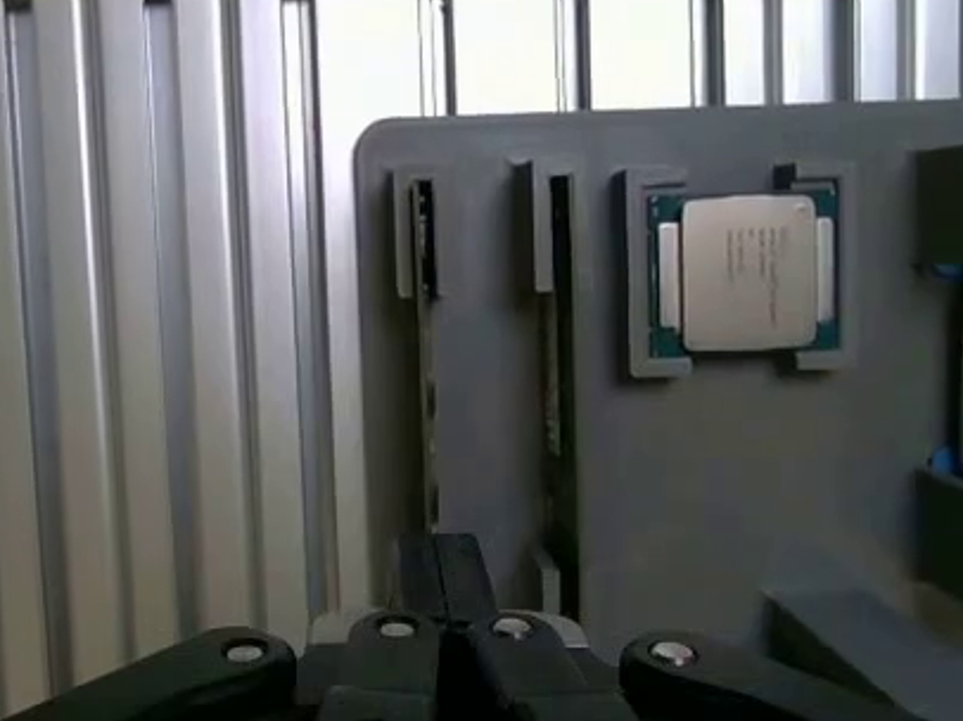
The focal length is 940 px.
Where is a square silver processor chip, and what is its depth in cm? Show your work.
Position in the image: (745, 245)
Endpoints: (747, 198), (751, 349)
Span in pixels = √((751 − 747)² + (349 − 198)²) = 151 px
True span ≈ 4.2 cm
Distance = focal length × true span / span in pixels = 940 × 4.2 / 151 = 26.1 cm
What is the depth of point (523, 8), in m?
0.272
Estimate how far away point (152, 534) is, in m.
0.279
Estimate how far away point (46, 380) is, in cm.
27.7
